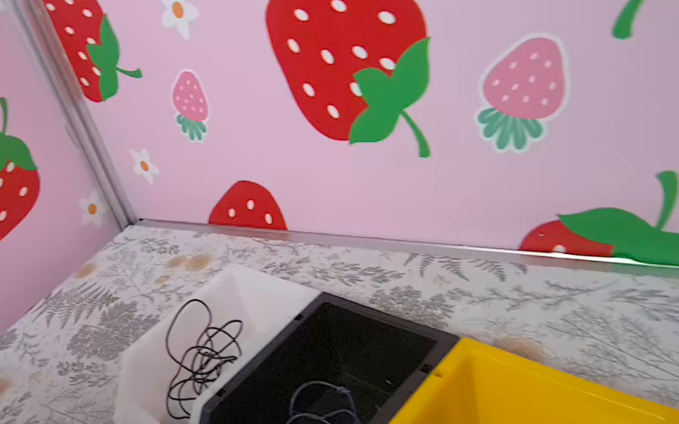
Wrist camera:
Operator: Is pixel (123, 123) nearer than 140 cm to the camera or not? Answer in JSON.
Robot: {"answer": true}
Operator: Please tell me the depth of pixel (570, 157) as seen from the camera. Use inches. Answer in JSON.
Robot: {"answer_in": 21.4}
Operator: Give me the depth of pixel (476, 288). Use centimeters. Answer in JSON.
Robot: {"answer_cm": 54.6}
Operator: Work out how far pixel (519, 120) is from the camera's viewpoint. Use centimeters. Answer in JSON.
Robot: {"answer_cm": 55.0}
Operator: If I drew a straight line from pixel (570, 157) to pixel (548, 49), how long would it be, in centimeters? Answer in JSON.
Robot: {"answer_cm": 9.1}
